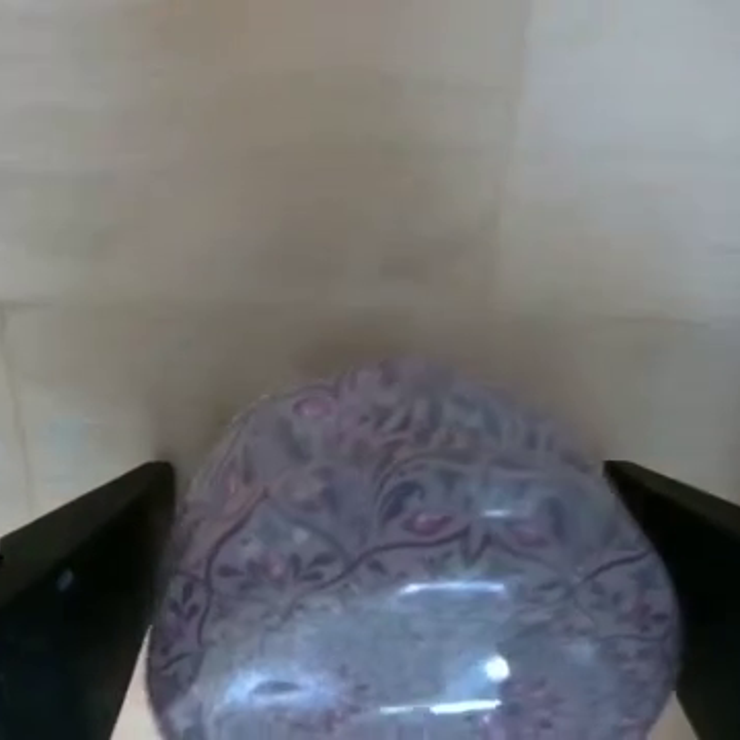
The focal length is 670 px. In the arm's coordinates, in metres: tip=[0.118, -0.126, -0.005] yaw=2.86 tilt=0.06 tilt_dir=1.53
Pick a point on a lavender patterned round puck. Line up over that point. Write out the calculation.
Lavender patterned round puck: at (418, 556)
Spot straight below the gripper: (383, 488)
Gap right in the image ≈ 0.001 m
Gap up in the image ≈ 0.013 m (as if seen from straight overhead; perspective puts the point's pixel below the landing spot)
Image right, in the arm's axes = (cos(yaw), sin(yaw)) = (cos(2.86), sin(2.86)) = (-0.961, 0.278)
Image up, in the arm's axes = (-sin(yaw), cos(yaw)) = (-0.278, -0.961)
Move = gap right * image right + gap up * image up = 0.001 * (-0.961, 0.278) + 0.013 * (-0.278, -0.961) = (-0.005, -0.012) m
New position = tip + move = (0.118, -0.126) + (-0.005, -0.012) = (0.113, -0.138) m
Length of the move = sqrt((-0.005)^2 + (-0.012)^2) = 0.013 m
Lined up to begin with (within 0.02 m)? 0.013 < 0.02, so yes
